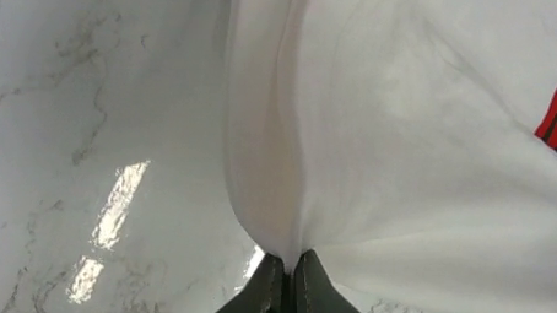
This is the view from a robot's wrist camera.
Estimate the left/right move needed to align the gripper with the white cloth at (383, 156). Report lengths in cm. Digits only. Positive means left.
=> -4.4
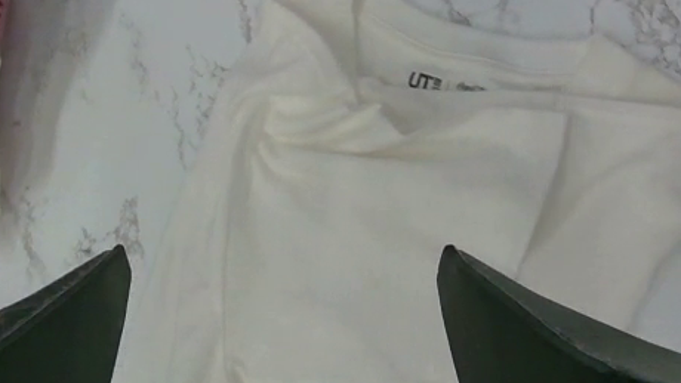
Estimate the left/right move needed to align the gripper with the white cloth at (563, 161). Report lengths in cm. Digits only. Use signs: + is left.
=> -15.7
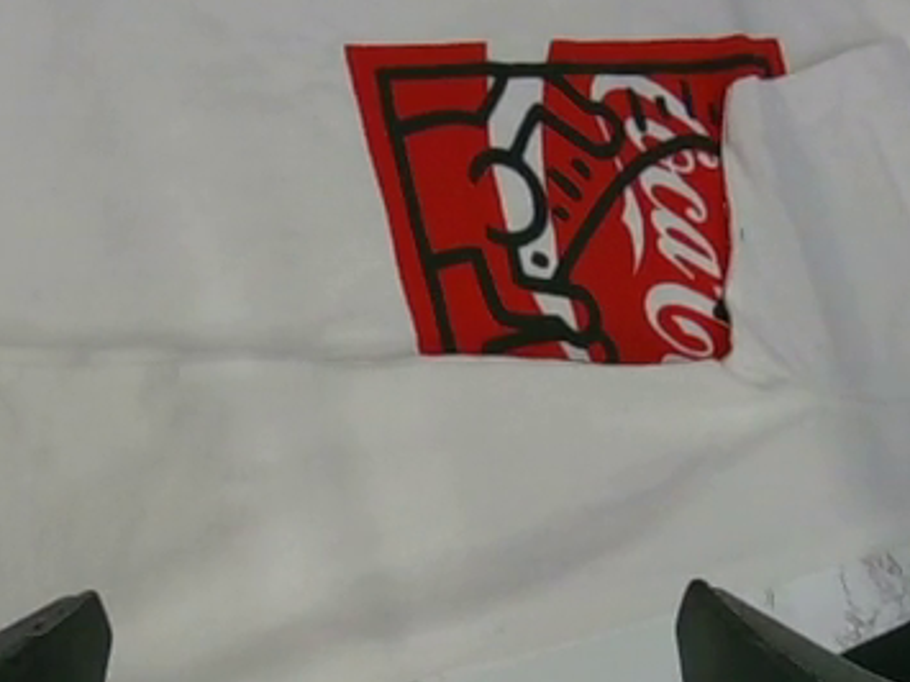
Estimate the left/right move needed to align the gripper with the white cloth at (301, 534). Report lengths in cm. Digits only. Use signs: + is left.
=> 3.4
